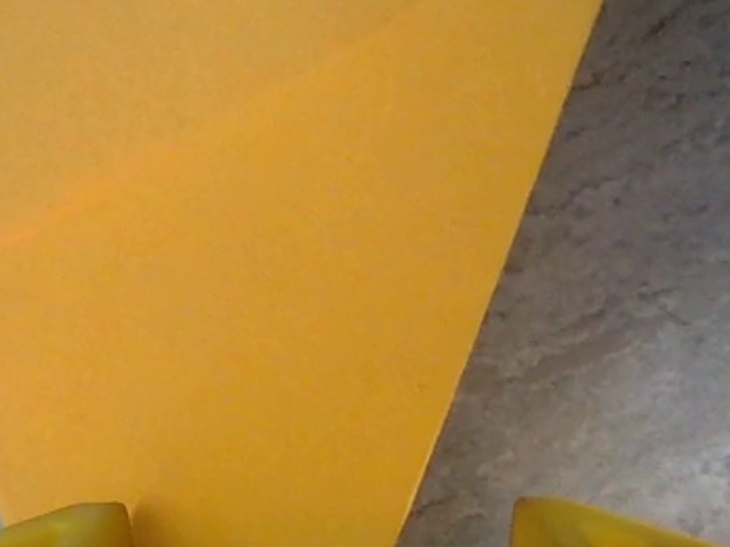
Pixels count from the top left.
How far from the camera would you say the surface at [396, 442] is?
(1) 4.8 centimetres (2) 8.4 centimetres
-> (2) 8.4 centimetres
Say the depth of the surface at [125, 487].
(1) 3.1 centimetres (2) 5.4 centimetres (3) 1.7 centimetres (4) 9.6 centimetres
-> (4) 9.6 centimetres
What's the straight distance from the surface at [396, 442] over to the surface at [365, 320], in cm?
-> 1.3 centimetres
The surface at [707, 428] — depth?
(1) 5.4 centimetres (2) 10.8 centimetres
-> (2) 10.8 centimetres
please estimate depth for the surface at [95, 247]
(1) 9.3 centimetres (2) 20.2 centimetres (3) 96.4 centimetres (4) 44.1 centimetres
-> (1) 9.3 centimetres
